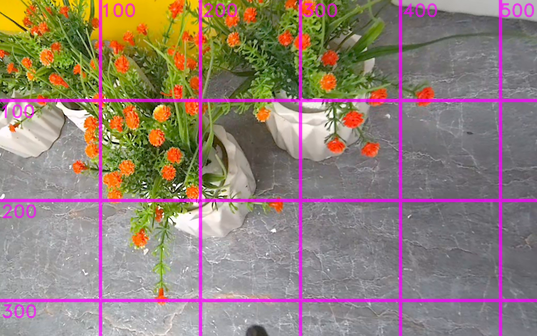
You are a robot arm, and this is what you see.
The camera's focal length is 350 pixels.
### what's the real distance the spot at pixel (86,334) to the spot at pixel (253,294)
17.7 centimeters

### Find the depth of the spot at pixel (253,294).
32.0 centimeters

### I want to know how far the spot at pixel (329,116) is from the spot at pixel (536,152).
19.7 centimeters

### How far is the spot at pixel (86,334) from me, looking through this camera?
32.3 centimeters

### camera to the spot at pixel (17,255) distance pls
35.7 centimeters

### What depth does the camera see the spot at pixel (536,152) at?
33.1 centimeters

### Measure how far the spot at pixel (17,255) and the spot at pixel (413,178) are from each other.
42.4 centimeters

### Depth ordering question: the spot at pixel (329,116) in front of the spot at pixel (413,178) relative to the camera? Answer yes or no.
Yes

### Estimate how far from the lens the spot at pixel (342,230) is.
32.9 centimeters

